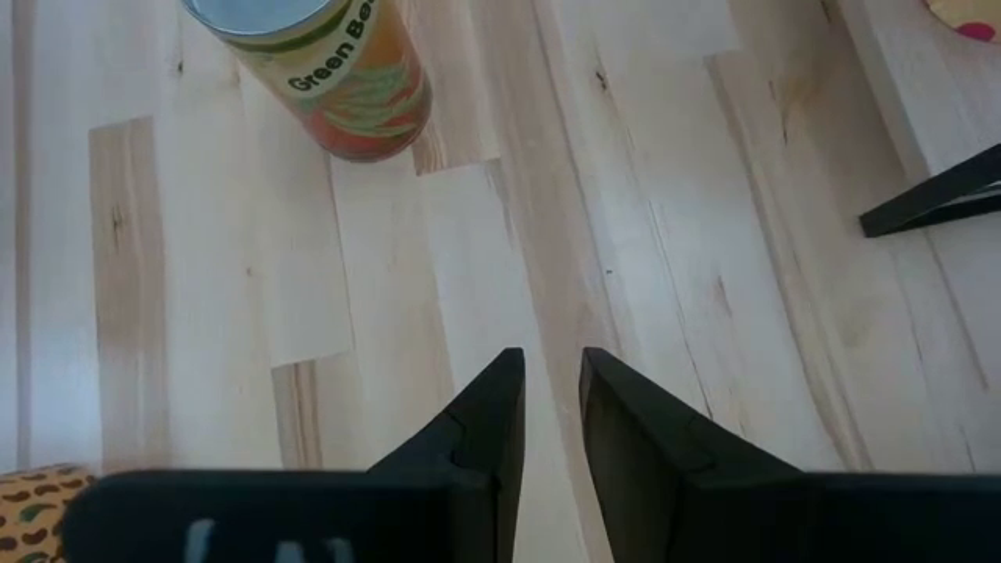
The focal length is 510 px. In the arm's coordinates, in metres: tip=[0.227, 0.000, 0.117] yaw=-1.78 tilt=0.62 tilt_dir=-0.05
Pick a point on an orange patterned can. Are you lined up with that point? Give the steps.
Orange patterned can: at (329, 52)
Going straight down, the gripper lands at: (561, 395)
Gap right in the image ≈ -0.079 m
Gap up in the image ≈ 0.115 m
Image right, in the arm's axes = (cos(yaw), sin(yaw)) = (cos(-1.78), sin(-1.78)) = (-0.208, -0.978)
Image up, in the arm's axes = (-sin(yaw), cos(yaw)) = (0.978, -0.208)
Move = gap right × image right + gap up × image up = -0.079 × (-0.208, -0.978) + 0.115 × (0.978, -0.208) = (0.129, 0.053) m
Goal = tip + move = (0.227, 0.000) + (0.129, 0.053) = (0.356, 0.053) m
Distance to move = √(0.129² + 0.053²) = 0.139 m
Lined up (within 0.02 m)? 0.139 ≥ 0.02, so no
